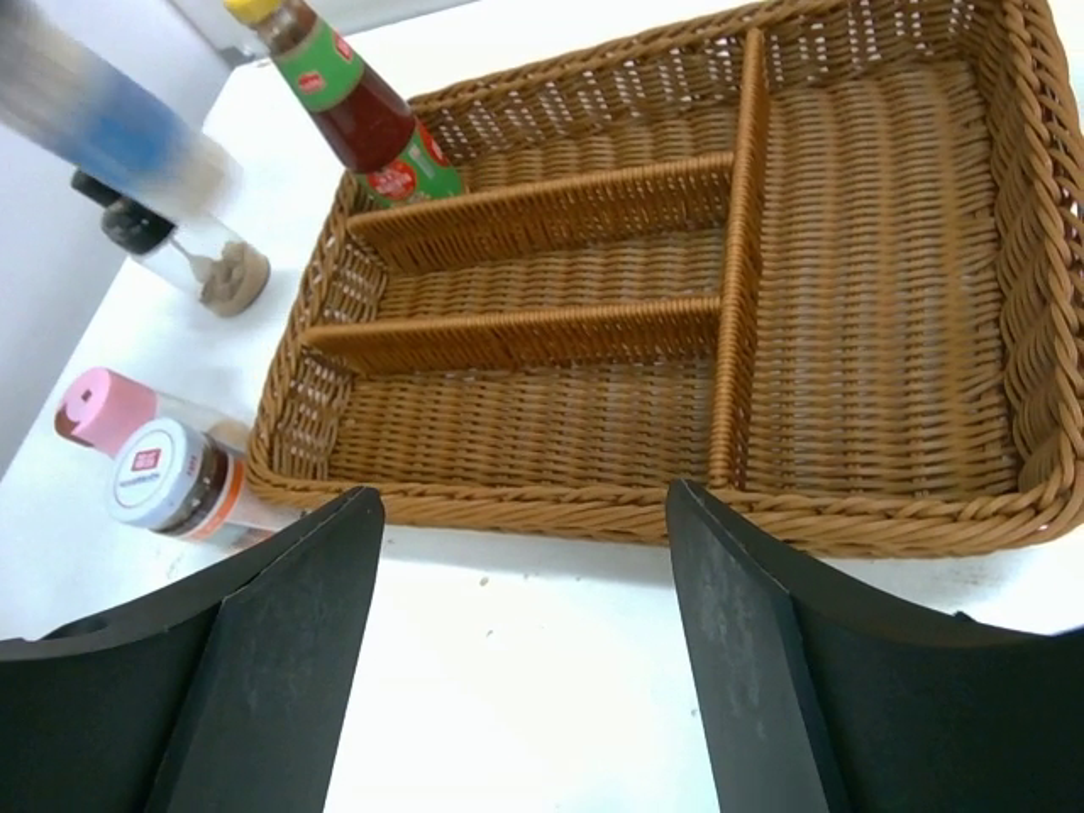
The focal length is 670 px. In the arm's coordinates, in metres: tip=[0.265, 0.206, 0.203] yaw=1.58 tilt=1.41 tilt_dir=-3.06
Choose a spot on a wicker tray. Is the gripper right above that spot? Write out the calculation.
Wicker tray: at (803, 305)
Spot straight below the gripper: (709, 639)
Offset right in the picture ≈ 0.070 m
Offset up in the picture ≈ 0.151 m
Picture right, in the arm's axes = (cos(yaw), sin(yaw)) = (cos(1.58), sin(1.58)) = (-0.009, 1.000)
Picture up, in the arm's axes = (-sin(yaw), cos(yaw)) = (-1.000, -0.009)
Move = offset right × picture right + offset up × picture up = 0.070 × (-0.009, 1.000) + 0.151 × (-1.000, -0.009) = (-0.152, 0.069) m
New position = tip + move = (0.265, 0.206) + (-0.152, 0.069) = (0.113, 0.275) m
Distance to move = √((-0.152)² + 0.069²) = 0.167 m
Lined up (within 0.02 m)? 0.167 ≥ 0.02, so no
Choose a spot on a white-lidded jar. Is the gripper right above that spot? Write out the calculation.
White-lidded jar: at (178, 483)
Spot straight below the gripper: (709, 639)
Offset right in the picture ≈ -0.248 m
Offset up in the picture ≈ 0.085 m
Picture right, in the arm's axes = (cos(yaw), sin(yaw)) = (cos(1.58), sin(1.58)) = (-0.009, 1.000)
Picture up, in the arm's axes = (-sin(yaw), cos(yaw)) = (-1.000, -0.009)
Move = offset right × picture right + offset up × picture up = -0.248 × (-0.009, 1.000) + 0.085 × (-1.000, -0.009) = (-0.083, -0.249) m
New position = tip + move = (0.265, 0.206) + (-0.083, -0.249) = (0.182, -0.043) m
Distance to move = √((-0.083)² + (-0.249)²) = 0.262 m
Lined up (within 0.02 m)? 0.262 ≥ 0.02, so no
